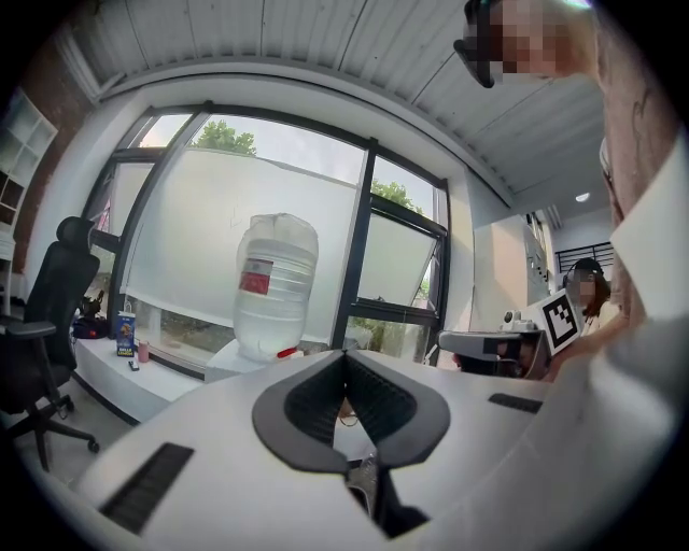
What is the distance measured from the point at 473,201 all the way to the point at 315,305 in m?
1.679

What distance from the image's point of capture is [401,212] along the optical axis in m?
1.276

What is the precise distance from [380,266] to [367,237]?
9.88 inches

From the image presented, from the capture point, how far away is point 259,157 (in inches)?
40.71

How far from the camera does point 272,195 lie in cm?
104.2

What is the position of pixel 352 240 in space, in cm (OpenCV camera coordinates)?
(6.4, -21.8, 108.6)

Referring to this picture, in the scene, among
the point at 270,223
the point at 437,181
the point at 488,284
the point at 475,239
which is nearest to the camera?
the point at 270,223

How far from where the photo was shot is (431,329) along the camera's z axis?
1.345m

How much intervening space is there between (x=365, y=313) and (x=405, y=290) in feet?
1.568

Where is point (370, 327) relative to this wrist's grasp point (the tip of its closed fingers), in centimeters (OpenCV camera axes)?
(22.3, 40.8, 119.5)

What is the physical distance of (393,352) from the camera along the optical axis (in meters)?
1.379

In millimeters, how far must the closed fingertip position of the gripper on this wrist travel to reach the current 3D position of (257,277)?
412

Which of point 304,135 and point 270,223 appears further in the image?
point 304,135

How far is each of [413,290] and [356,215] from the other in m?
0.816

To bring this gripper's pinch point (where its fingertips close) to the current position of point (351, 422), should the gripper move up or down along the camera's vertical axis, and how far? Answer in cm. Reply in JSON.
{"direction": "down", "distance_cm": 82.0}

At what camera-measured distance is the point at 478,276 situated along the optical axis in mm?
1053

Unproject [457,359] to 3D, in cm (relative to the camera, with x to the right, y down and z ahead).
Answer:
(15.6, 12.0, 18.0)

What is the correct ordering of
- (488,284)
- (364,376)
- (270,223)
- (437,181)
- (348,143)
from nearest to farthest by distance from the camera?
(364,376) < (270,223) < (488,284) < (348,143) < (437,181)

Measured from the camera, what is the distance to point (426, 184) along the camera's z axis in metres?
1.560

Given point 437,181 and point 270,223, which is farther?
point 437,181

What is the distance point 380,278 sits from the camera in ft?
4.130

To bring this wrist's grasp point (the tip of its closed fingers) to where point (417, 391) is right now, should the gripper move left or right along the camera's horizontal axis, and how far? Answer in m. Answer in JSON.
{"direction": "right", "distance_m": 0.020}

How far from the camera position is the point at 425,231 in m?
1.388

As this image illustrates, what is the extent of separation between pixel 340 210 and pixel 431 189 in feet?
3.845

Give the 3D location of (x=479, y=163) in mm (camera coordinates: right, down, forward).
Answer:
(1485, -1197, 1254)

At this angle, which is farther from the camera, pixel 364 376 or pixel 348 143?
pixel 348 143
